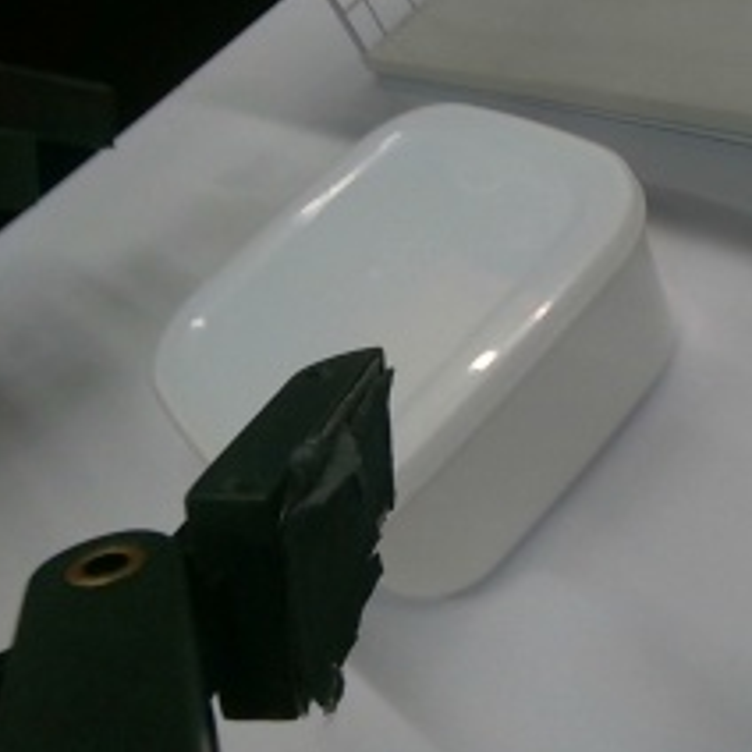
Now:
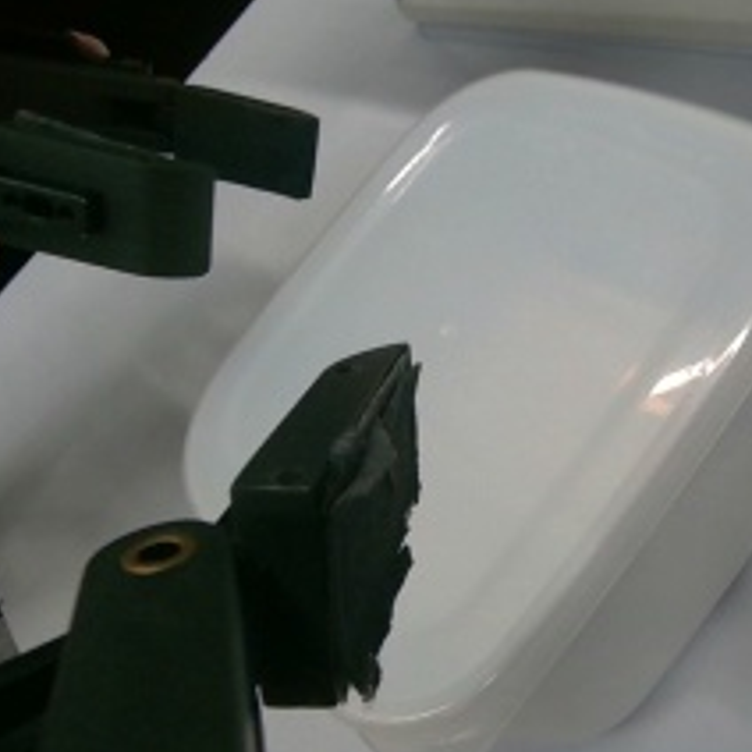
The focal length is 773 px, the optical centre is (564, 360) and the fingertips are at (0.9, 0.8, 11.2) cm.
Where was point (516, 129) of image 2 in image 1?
[441, 143]
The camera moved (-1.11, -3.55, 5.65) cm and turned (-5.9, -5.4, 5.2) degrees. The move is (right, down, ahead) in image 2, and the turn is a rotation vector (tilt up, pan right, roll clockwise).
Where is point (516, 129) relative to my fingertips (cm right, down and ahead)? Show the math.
In image 1: (441, 143)
Lens distortion: small
Without the rotation = (441, 143) rotated by (5.9, 5.4, -5.2) degrees = (489, 67)
Shift in y = 67 - 129 = -62 px
Pixels from centre = 67 - 360 = -293 px
Depth = (focal length * move down - pixels from centre * move ahead) / shift = (773 * (-3.55) - (-293) * 5.65) / (-62) = (-2744.15 - (-1655.45)) / (-62) = -1088.7 / (-62) = 17.6 cm
Right of the camera = (x - centre x) * depth / focal length = (516 - 564) * 17.6 / 773 = -1.1 cm
Down from the camera = (y - centre y) * depth / focal length = (129 - 360) * 17.6 / 773 = -5.3 cm
Offset = (right, down, depth) - fingertips = (-1.1, -5.3, 17.6) - (0.9, 0.8, 11.2) = (-2.0, -6.1, 6.4) cm
Between the fingers? no
